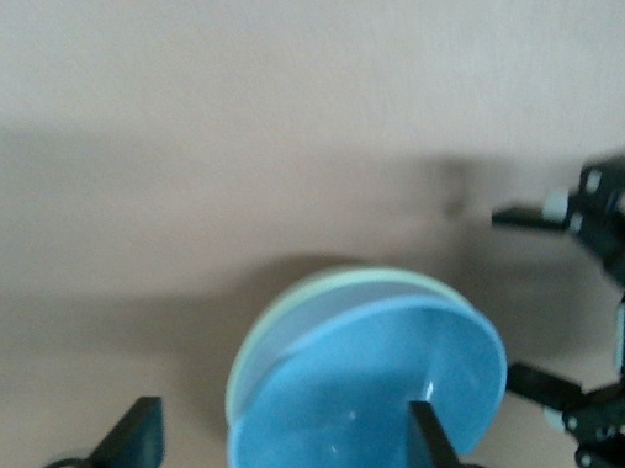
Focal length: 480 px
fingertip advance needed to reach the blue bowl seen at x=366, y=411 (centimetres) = 8.6
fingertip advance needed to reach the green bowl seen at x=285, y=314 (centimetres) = 3.8
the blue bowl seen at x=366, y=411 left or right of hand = right
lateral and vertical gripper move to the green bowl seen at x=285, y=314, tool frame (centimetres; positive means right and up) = -0.2, 3.3
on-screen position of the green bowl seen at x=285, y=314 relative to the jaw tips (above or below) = above
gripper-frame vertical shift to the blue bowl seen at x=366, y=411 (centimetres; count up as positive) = -3.0
